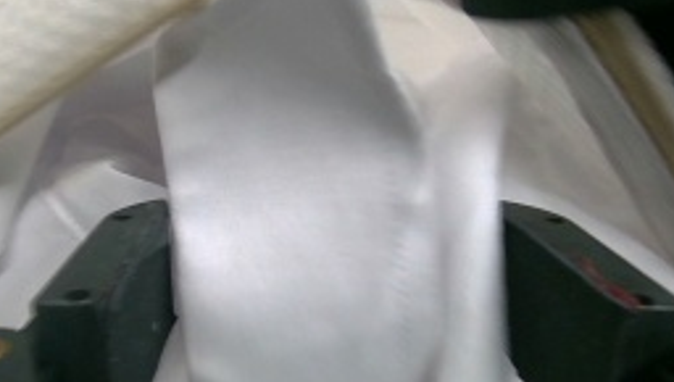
Question: Distance of the point at 548,343 from the lens? Give it in inches. Format: JSON
Answer: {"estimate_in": 3.3}

Question: Distance of the point at 296,317 from the lens? Give it in inches. Format: JSON
Answer: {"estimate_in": 3.5}

Question: Distance of the point at 154,277 from the lens? Give it in inches. Format: JSON
Answer: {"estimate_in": 3.2}

Question: Distance of the point at 304,362 from the lens? Give it in inches. Format: JSON
Answer: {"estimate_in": 3.5}

Question: Distance of the point at 409,272 from the lens? Give it in inches. Format: JSON
Answer: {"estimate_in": 3.7}

Question: Distance of the point at 61,309 from the lens? Give it in inches. Format: JSON
Answer: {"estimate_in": 2.5}

Question: depth from camera for the point at 567,370
Give it in inches. Format: JSON
Answer: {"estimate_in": 3.1}

Question: Tell me how far it is between the point at 567,370 and the point at 61,309. Give it in inches. Format: JSON
Answer: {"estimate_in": 2.6}

